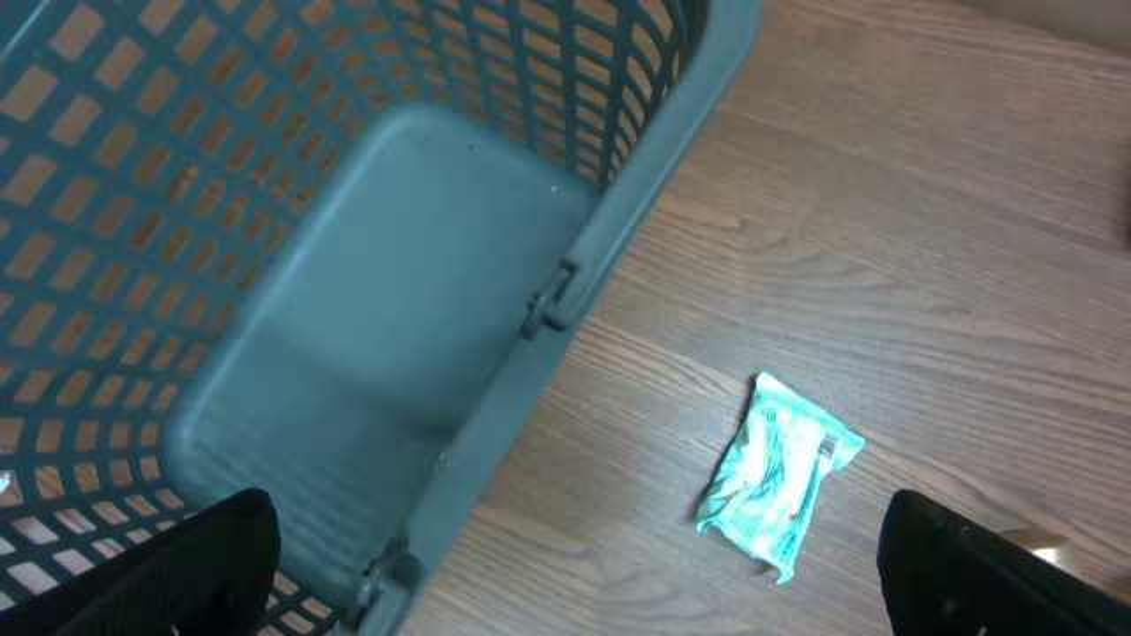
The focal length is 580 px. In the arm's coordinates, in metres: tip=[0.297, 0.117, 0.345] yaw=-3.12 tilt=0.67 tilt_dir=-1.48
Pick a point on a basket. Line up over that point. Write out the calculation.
Basket: at (331, 186)
Where the gripper would land: (590, 460)
Offset right in the picture: about -0.211 m
Offset up in the picture: about 0.216 m
Picture right, in the arm's axes = (cos(yaw), sin(yaw)) = (cos(-3.12), sin(-3.12)) = (-1.000, -0.022)
Picture up, in the arm's axes = (-sin(yaw), cos(yaw)) = (0.022, -1.000)
Move = offset right * picture right + offset up * picture up = -0.211 * (-1.000, -0.022) + 0.216 * (0.022, -1.000) = (0.216, -0.211) m
Target = tip + move = (0.297, 0.117) + (0.216, -0.211) = (0.513, -0.094) m
Distance to move = sqrt(0.216^2 + (-0.211)^2) = 0.302 m
Lined up before moving (within 0.02 m)? 0.302 >= 0.02, so no
